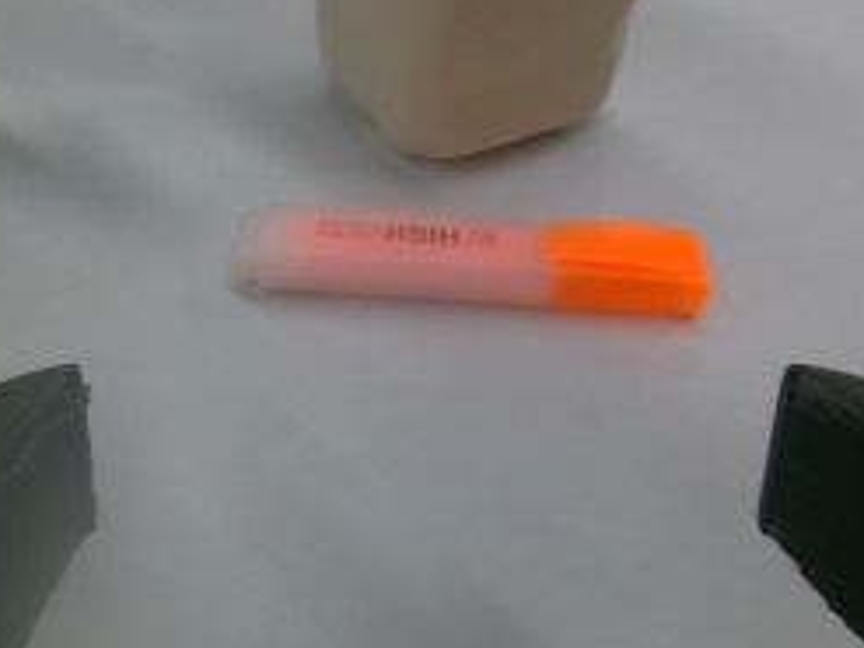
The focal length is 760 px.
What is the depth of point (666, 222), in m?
0.22
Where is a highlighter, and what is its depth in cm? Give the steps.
Location: (571, 267)
Endpoints: (236, 246), (707, 272)
Apparent span = sqrt((707 - 236)^2 + (272 - 246)^2) = 472 px
Real span ≈ 11.9 cm
Distance = focal length * real span / apparent span = 760 * 11.9 / 472 = 19.2 cm
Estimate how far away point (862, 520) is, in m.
0.08
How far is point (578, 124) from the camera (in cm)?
25.2
